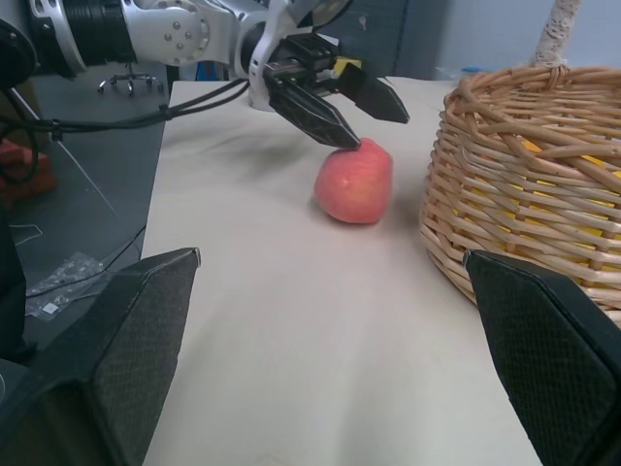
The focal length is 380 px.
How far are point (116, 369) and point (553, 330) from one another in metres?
0.07

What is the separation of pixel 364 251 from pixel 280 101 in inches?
4.87

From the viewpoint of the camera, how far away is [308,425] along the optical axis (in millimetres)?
155

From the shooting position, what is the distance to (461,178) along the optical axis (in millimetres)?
203

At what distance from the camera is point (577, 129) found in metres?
0.30

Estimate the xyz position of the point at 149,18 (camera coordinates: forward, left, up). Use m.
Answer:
(0.293, 0.120, 0.162)

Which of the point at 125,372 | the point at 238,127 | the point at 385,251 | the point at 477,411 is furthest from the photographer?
the point at 238,127

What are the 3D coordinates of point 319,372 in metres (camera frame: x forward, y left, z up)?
(0.176, -0.006, -0.065)

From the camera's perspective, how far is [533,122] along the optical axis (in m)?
0.30

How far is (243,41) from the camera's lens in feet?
1.01

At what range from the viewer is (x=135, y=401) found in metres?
0.06

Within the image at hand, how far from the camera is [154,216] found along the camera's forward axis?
285mm

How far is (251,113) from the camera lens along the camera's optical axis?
1.636ft

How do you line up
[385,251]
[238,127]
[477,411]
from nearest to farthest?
[477,411] → [385,251] → [238,127]

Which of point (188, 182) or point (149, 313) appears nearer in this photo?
point (149, 313)

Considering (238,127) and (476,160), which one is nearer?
(476,160)

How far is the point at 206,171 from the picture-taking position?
35.5 centimetres

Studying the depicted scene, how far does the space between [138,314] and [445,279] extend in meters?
0.20

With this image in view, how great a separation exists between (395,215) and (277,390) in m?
0.17

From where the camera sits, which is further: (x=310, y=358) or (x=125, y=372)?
(x=310, y=358)

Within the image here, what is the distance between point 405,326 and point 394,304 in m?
0.02

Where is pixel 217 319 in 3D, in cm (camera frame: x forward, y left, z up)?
(20.2, 4.6, -4.7)
